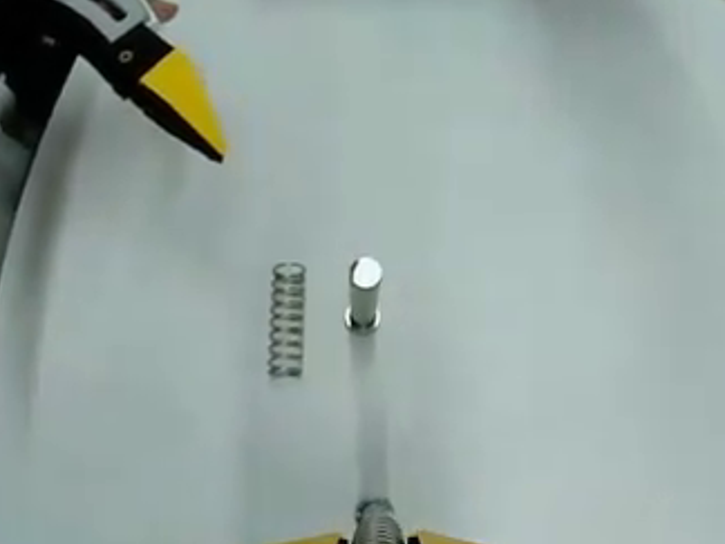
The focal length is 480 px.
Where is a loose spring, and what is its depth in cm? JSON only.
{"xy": [289, 321], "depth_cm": 22.4}
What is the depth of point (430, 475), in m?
0.21
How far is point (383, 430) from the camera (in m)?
0.21
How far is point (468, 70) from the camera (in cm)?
27.5
